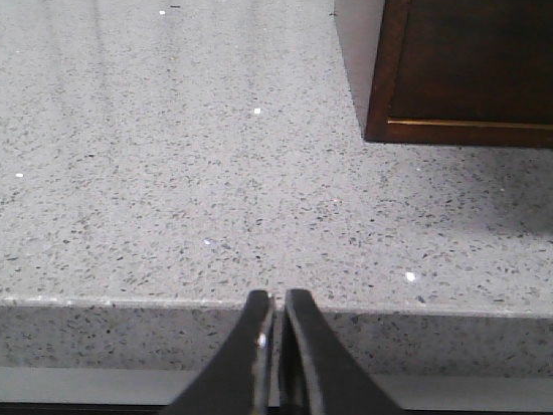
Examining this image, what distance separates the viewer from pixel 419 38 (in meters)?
0.23

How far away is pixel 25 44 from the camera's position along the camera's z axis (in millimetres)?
377

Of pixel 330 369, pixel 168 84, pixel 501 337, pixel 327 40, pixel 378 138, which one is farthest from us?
pixel 327 40

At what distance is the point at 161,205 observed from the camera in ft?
0.72

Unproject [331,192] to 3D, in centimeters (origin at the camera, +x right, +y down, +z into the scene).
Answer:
(2.6, -0.7, 23.0)

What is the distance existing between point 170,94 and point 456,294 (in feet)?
0.70

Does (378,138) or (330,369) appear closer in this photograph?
(330,369)

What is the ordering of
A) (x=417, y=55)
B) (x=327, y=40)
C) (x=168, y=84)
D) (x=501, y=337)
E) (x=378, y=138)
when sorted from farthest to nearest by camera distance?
(x=327, y=40)
(x=168, y=84)
(x=378, y=138)
(x=417, y=55)
(x=501, y=337)

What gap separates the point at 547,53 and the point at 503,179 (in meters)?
0.06

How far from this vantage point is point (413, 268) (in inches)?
7.52

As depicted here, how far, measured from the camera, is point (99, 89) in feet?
1.03

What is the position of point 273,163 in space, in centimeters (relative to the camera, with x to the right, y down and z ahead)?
(-0.1, -2.3, 24.9)

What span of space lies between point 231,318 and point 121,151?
0.12m

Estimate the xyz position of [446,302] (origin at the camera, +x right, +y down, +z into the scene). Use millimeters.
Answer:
(61, 34, 178)

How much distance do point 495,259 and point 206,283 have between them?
4.44 inches

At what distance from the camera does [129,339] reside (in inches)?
7.26

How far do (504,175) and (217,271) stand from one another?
0.15m

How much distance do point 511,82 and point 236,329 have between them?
0.707 feet

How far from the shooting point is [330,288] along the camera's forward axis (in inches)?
7.16

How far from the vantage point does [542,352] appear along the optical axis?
0.606 feet

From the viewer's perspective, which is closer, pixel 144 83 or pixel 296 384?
pixel 296 384

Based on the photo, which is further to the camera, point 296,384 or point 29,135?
point 29,135

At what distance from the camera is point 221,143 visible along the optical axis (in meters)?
0.26
